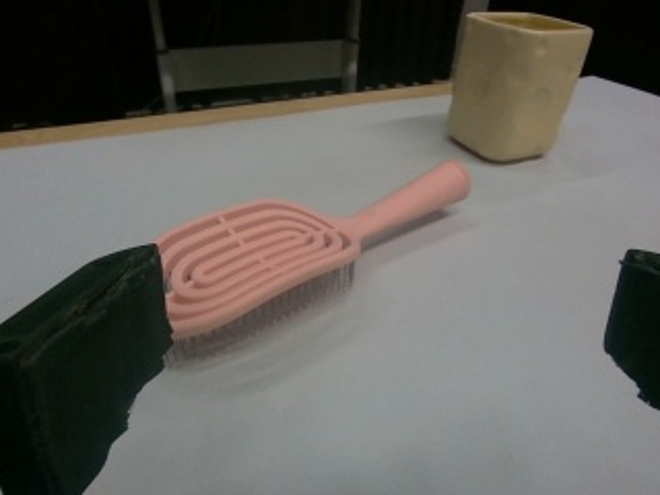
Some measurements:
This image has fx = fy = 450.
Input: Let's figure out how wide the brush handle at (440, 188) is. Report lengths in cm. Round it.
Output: My estimate is 2 cm.
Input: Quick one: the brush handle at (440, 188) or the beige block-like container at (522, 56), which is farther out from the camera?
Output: The farther one is the beige block-like container.
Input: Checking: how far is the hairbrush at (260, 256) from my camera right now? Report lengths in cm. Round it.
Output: About 22 cm.
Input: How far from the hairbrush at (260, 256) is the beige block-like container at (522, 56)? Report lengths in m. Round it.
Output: About 0.27 m, straight-line.
